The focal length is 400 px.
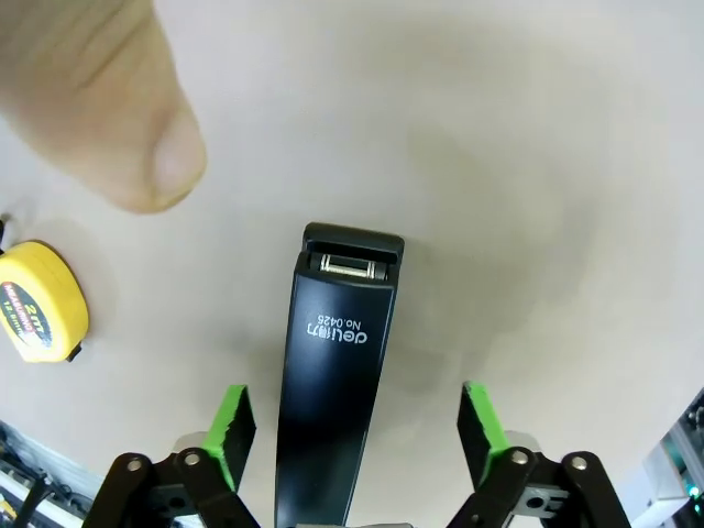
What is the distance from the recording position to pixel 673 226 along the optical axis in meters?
0.110

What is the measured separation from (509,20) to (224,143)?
10.3 cm

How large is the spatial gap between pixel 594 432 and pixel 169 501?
18.8cm

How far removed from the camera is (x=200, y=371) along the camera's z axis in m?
0.190

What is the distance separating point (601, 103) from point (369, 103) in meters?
0.075

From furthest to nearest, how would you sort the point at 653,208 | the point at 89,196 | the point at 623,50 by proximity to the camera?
the point at 89,196, the point at 653,208, the point at 623,50

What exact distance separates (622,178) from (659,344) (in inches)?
3.10

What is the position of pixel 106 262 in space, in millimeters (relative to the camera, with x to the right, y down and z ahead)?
(-115, -7, 171)

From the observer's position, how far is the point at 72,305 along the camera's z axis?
179mm

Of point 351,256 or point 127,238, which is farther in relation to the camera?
point 127,238

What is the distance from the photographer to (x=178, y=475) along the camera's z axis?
0.101m

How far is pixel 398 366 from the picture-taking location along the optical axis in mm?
164

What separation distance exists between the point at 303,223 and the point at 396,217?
0.033 meters

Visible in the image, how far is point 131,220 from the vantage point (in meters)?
0.155

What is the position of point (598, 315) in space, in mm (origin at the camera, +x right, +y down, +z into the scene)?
(98, 15, 134)

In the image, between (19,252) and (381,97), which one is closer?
(381,97)

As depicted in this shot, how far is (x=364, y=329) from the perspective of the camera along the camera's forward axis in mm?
126

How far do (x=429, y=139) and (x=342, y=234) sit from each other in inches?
1.64

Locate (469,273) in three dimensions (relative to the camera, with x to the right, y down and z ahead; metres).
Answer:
(0.044, -0.001, 0.137)

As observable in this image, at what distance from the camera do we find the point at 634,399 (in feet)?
0.487

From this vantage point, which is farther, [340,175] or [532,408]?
[532,408]

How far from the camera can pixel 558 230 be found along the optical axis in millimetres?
123

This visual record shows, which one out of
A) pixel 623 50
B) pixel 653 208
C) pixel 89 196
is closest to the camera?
pixel 623 50
